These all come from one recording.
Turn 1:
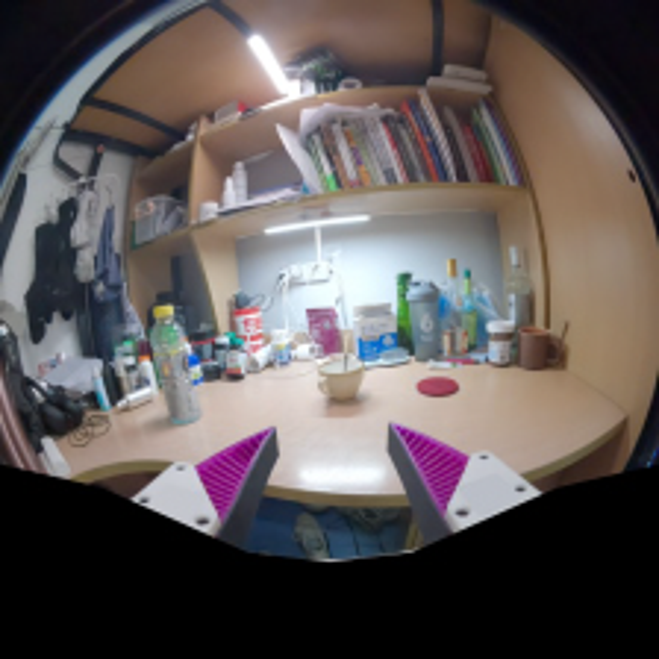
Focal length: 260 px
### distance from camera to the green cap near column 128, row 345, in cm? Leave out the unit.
63.1

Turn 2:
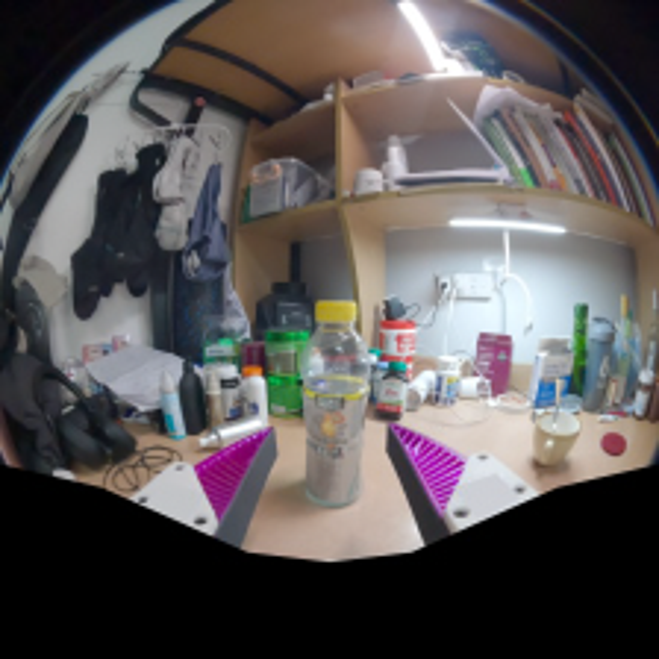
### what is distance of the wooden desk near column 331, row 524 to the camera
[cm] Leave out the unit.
21.5

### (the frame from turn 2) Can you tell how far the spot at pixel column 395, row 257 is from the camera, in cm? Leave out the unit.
86.9

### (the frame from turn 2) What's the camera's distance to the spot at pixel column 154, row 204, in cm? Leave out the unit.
44.5

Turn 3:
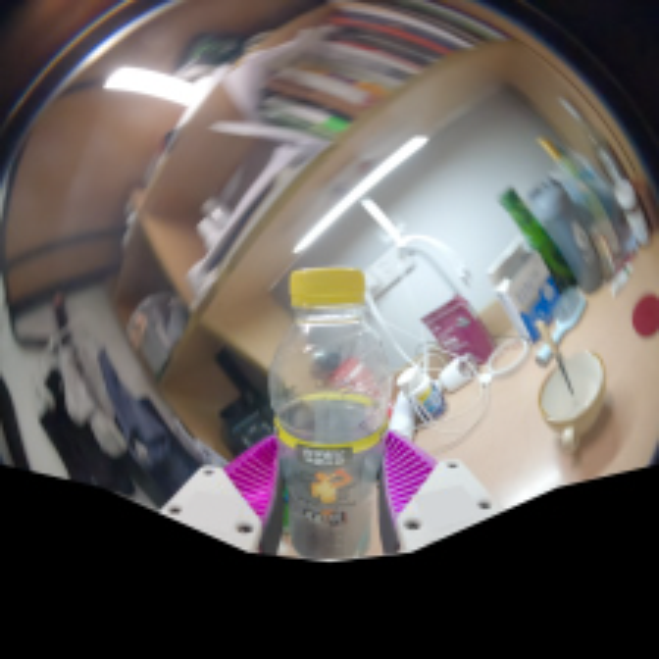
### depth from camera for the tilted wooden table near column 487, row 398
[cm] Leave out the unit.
38.4

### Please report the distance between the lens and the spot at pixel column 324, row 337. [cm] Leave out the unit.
9.5

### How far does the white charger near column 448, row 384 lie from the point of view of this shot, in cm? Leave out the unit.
49.1

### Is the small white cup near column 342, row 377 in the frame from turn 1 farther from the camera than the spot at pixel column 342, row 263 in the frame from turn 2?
No.

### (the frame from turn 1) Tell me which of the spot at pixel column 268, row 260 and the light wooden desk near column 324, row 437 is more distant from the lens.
spot at pixel column 268, row 260

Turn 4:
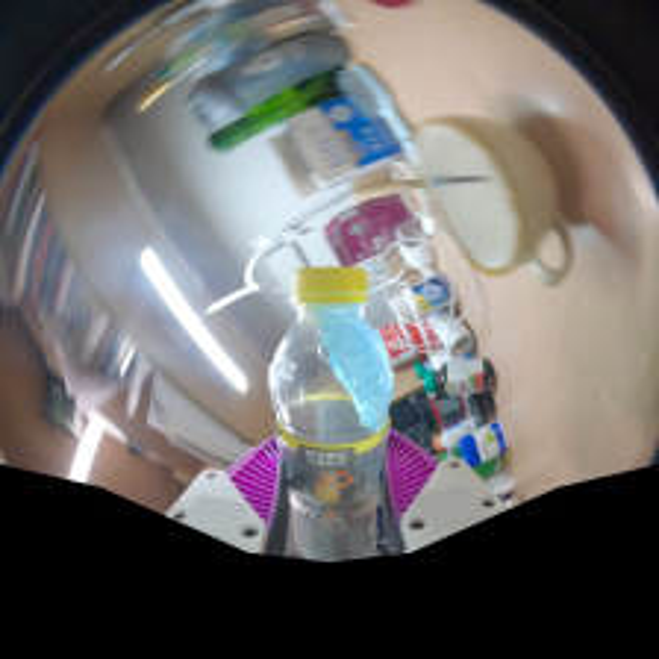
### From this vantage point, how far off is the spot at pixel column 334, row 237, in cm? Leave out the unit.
41.7

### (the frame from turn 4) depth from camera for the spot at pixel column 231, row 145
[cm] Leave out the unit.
31.5

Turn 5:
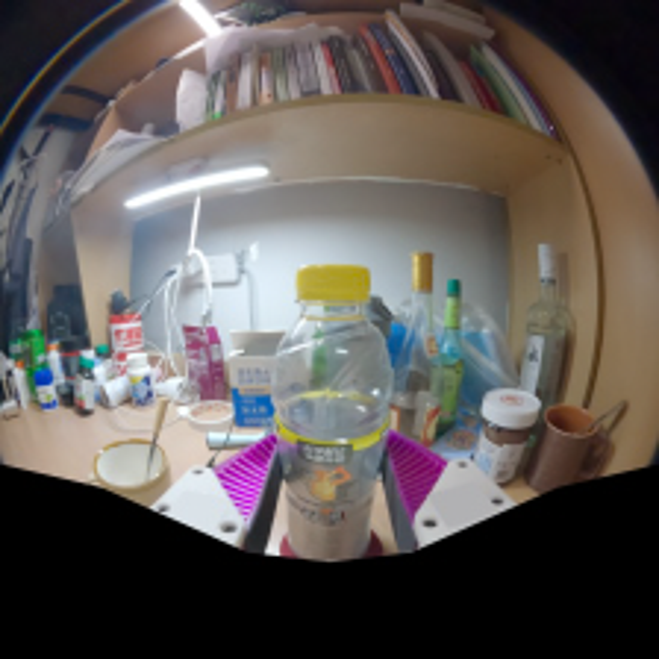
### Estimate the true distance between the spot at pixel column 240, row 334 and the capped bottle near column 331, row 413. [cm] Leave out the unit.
33.7

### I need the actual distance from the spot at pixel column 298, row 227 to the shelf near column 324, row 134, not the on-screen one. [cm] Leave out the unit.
34.1

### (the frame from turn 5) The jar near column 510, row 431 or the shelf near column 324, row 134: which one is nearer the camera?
jar

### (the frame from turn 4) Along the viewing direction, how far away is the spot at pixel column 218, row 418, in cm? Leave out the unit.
40.8

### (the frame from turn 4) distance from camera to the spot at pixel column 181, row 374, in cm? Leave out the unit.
36.3

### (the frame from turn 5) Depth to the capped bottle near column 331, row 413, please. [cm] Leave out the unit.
9.2

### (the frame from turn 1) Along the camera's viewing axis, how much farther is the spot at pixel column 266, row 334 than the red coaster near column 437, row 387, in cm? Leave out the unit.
56.8

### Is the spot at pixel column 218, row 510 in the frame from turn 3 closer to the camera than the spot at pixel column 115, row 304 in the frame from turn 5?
Yes.

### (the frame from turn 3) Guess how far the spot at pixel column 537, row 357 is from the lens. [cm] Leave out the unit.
31.9

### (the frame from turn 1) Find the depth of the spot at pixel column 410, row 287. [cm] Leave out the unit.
69.7

